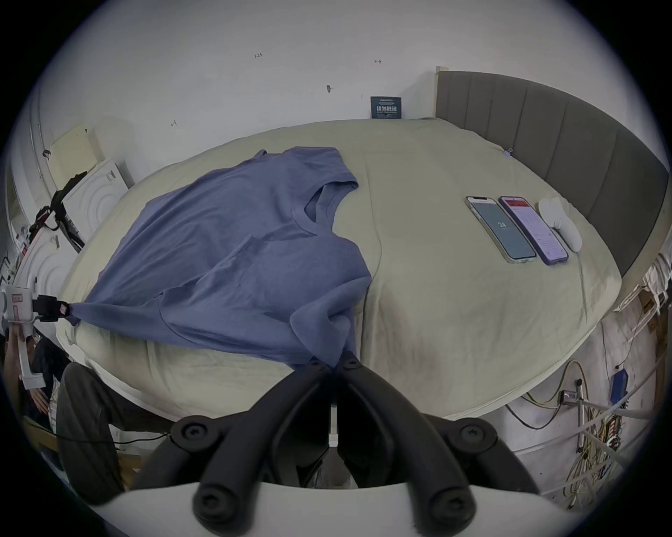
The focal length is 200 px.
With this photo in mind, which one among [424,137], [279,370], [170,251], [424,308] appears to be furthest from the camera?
[424,137]

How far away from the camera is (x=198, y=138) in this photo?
858 mm

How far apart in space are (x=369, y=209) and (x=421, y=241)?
9.1 centimetres

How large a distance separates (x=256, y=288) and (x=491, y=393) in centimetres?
24.7

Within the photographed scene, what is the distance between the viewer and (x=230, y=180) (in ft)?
1.237

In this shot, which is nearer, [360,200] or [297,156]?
[360,200]

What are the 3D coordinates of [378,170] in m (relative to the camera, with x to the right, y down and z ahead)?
(0.085, -0.195, 0.356)

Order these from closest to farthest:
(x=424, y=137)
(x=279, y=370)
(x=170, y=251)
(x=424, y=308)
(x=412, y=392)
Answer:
(x=412, y=392) < (x=279, y=370) < (x=424, y=308) < (x=170, y=251) < (x=424, y=137)

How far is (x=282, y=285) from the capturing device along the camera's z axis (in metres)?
0.187

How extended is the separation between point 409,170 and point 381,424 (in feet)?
1.349

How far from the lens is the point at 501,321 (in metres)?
0.156

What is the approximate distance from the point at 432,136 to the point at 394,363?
68.3 centimetres

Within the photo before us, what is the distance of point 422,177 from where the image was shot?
0.330m

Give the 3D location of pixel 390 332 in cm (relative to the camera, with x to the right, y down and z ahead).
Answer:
(4.9, 5.7, 16.7)

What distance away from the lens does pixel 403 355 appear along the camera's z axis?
0.500 feet

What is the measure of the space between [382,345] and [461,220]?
0.720 feet

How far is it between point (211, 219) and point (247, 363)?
253 mm

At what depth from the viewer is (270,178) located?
350mm

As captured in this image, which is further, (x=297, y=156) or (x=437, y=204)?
(x=297, y=156)

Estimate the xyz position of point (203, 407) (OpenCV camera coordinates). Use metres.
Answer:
(-0.129, 0.135, 0.133)

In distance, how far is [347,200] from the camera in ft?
0.979

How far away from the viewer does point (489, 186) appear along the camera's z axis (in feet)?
1.003
